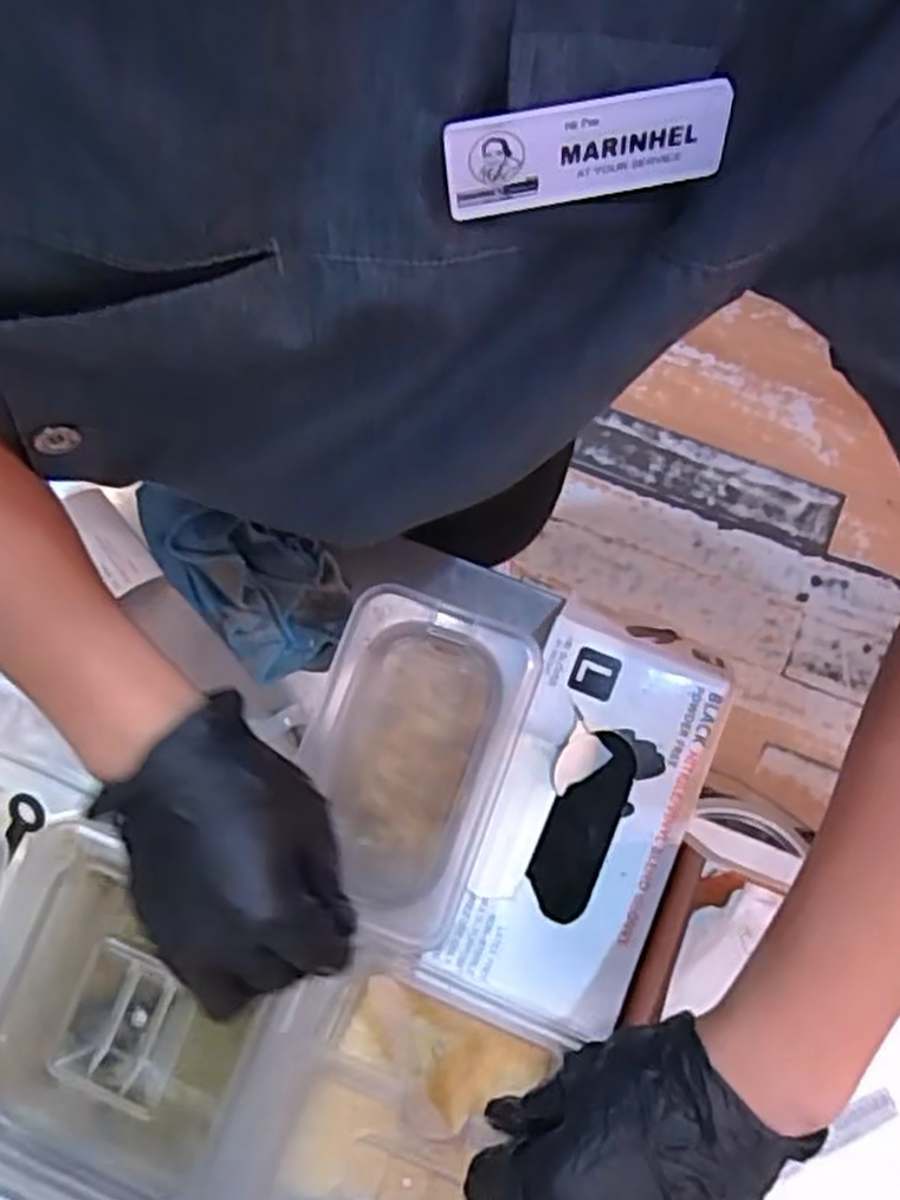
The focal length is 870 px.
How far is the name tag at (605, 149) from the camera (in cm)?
22.7
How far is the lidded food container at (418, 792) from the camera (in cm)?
48.5
